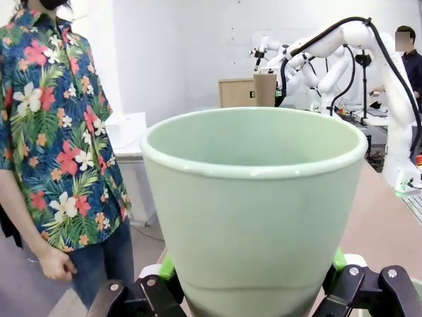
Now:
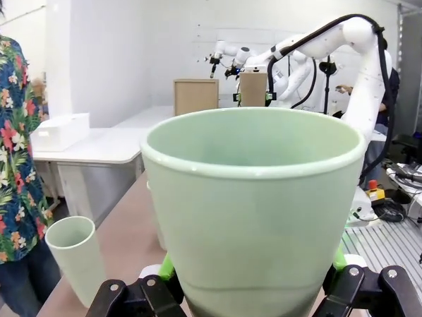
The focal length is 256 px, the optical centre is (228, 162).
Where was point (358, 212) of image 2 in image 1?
[411, 182]
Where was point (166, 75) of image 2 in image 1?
[205, 76]
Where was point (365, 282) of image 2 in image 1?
on the gripper
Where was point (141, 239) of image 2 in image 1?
hidden
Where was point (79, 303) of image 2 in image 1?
hidden
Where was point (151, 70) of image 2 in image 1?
[189, 74]
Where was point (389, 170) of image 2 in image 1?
out of view
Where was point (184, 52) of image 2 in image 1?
[220, 55]
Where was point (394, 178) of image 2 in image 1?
out of view
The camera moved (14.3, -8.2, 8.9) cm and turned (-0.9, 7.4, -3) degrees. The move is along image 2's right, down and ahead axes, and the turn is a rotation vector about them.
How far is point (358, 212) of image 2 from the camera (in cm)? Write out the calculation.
Match in image 1: (411, 182)
Lens distortion: too large to triangulate
Depth ≈ 87.0 cm
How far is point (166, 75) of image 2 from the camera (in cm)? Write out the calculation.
Match in image 1: (205, 76)
Lens distortion: too large to triangulate
Depth ≈ 339.6 cm
